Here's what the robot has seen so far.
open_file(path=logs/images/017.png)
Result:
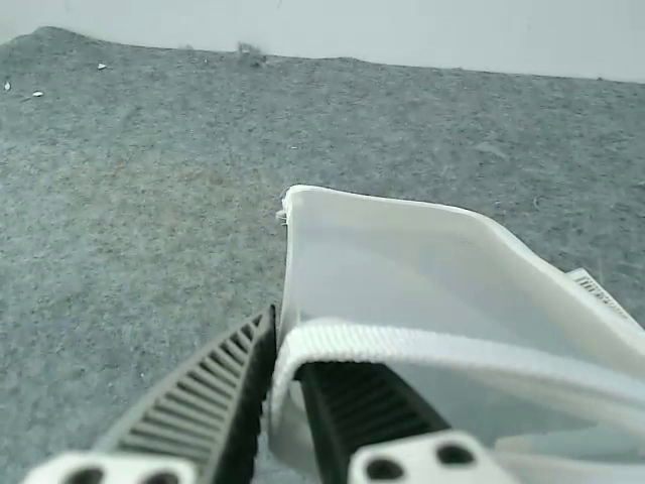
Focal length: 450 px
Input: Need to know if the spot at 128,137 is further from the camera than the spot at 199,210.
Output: yep
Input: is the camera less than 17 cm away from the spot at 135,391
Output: nope
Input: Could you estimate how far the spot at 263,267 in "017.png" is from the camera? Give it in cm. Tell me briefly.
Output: The depth is 36.6 cm.
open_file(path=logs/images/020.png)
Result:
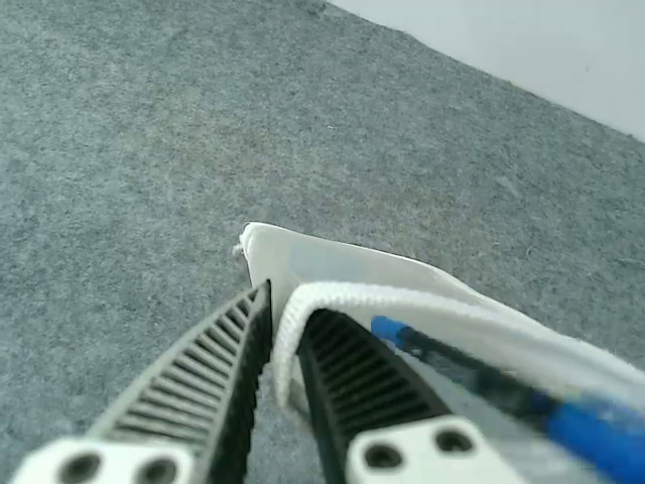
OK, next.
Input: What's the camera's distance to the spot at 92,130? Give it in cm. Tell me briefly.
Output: Around 32.7 cm.
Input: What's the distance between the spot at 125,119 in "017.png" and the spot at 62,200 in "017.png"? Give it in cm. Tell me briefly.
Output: roughly 12.2 cm
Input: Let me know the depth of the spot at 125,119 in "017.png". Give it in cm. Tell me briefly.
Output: That's 48.6 cm.
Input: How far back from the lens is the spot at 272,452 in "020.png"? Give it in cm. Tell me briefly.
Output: Looks like 24.9 cm.
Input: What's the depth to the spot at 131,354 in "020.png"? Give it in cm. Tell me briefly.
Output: Depth: 26.3 cm.
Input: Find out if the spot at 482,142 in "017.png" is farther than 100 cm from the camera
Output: nope
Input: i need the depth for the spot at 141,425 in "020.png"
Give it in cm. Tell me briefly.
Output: It's roughly 8.4 cm from the lens.
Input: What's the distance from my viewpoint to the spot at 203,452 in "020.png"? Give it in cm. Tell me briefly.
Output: Around 7.8 cm.
